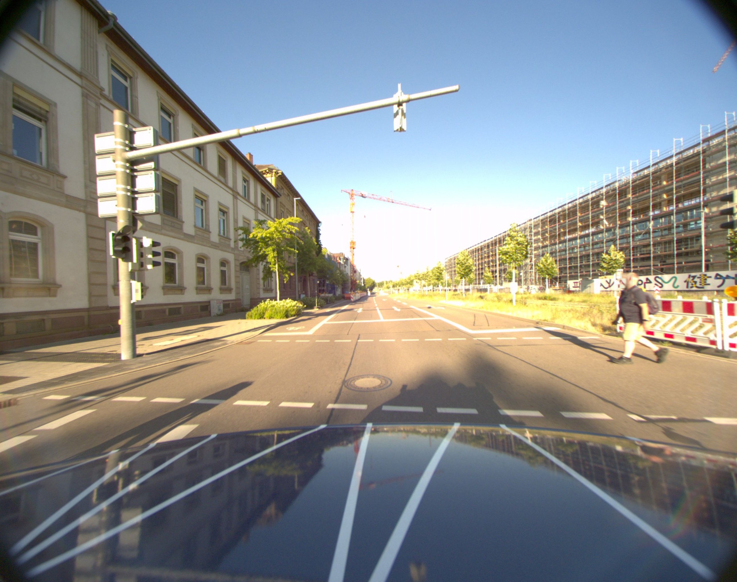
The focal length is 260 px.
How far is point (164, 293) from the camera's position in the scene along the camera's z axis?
12839 mm

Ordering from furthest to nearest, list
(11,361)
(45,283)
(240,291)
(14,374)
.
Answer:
(240,291), (45,283), (11,361), (14,374)

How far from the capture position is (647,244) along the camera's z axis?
43.1 m

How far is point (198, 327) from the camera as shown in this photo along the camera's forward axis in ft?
39.6

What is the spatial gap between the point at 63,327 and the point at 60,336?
0.30 m

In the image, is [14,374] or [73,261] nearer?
[14,374]

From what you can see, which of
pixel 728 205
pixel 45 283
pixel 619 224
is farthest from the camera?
pixel 619 224

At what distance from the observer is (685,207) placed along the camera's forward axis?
118 feet

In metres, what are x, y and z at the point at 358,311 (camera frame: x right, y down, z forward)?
(-0.90, 1.38, 20.20)

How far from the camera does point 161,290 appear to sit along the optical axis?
41.6ft

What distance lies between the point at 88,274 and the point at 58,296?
1.13m

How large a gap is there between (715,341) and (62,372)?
15.9 metres

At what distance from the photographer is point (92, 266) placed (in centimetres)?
935

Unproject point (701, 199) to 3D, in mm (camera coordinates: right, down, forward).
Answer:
(45508, -12960, 35472)

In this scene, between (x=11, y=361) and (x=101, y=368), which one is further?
(x=11, y=361)

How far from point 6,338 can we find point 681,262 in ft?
206

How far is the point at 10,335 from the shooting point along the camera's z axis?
23.8ft

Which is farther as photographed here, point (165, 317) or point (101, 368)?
point (165, 317)

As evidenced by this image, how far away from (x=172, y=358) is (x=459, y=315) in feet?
42.1

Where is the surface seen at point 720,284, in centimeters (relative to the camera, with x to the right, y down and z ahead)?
(3792, -103, 2800)

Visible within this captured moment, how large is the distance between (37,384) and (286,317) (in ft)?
34.8

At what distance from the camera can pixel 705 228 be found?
35.0 m

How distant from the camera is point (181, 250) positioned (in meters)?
14.2
